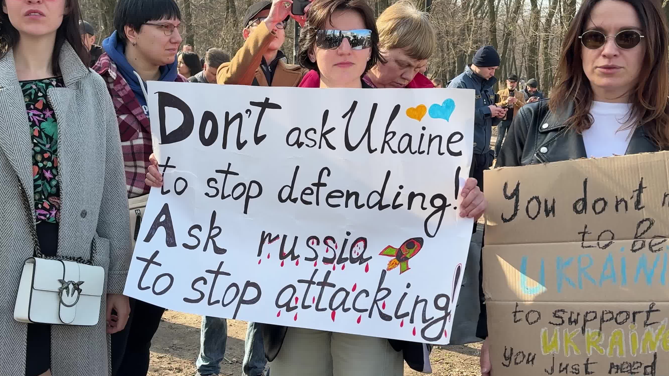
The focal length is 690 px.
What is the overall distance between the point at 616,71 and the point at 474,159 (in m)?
0.77

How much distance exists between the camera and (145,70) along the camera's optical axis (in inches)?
122

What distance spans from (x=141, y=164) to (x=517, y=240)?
154cm

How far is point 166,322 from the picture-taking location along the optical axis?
5049mm

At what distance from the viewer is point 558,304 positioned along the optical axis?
2.23 metres

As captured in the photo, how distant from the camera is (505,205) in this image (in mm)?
2308

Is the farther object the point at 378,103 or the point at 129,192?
the point at 129,192

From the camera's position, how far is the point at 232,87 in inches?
98.3

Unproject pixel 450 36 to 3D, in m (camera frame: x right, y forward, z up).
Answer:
(4.45, 26.81, 5.83)

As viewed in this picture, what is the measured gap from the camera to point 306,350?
2377 mm

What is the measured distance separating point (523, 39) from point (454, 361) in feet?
116

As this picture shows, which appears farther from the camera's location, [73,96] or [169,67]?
[169,67]

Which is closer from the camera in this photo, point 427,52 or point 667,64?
point 667,64

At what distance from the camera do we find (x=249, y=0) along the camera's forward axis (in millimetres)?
25177

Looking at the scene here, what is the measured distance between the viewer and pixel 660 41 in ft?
7.50

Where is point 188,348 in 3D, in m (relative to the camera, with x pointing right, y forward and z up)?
(-0.96, 4.58, -1.06)

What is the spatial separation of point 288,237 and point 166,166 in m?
0.55

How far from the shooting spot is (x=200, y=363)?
12.6 ft

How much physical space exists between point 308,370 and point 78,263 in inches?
33.0

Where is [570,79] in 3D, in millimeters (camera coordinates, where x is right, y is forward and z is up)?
(807, 2422, 373)

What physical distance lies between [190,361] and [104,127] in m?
2.40
